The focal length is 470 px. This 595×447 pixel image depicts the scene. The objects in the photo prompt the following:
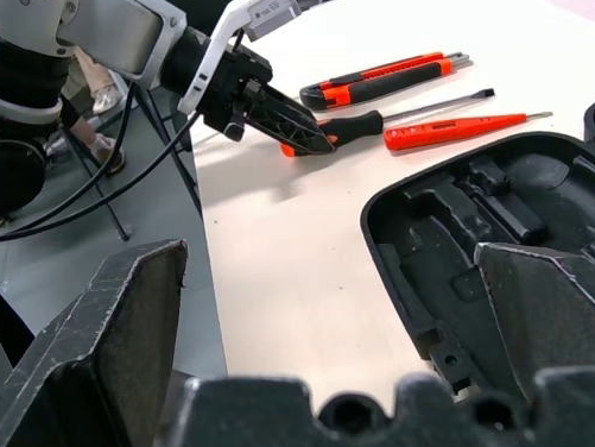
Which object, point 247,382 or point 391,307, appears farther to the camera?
point 391,307

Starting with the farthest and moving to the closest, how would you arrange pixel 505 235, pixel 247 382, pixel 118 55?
pixel 118 55 > pixel 505 235 > pixel 247 382

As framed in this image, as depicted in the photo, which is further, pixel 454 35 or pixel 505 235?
pixel 454 35

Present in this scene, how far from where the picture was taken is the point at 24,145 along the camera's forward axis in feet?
1.027

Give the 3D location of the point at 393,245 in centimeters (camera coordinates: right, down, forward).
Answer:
(5.6, 1.3, 27.5)

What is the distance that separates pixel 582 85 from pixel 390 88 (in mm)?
147

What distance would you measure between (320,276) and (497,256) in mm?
197

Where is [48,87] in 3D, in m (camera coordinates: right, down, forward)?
(-0.162, -0.089, 0.312)

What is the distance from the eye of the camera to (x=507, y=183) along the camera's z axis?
26.8 cm

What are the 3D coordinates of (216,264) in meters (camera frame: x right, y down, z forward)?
(-0.054, 0.028, 0.321)

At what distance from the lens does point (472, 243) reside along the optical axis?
9.79 inches

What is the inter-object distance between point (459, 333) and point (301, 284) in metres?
0.100

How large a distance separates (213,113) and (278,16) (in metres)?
0.081

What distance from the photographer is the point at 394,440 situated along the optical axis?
0.139 feet

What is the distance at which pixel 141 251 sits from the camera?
81mm

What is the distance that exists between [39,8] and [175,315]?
0.883 feet

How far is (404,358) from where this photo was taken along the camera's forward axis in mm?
230

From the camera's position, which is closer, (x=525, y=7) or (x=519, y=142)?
(x=519, y=142)

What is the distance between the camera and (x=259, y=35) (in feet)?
1.042

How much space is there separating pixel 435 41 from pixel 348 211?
0.805ft

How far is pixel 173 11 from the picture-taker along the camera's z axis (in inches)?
12.50

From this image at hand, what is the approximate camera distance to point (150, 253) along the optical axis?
3.13 inches

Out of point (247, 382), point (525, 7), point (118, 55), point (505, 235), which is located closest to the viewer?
point (247, 382)
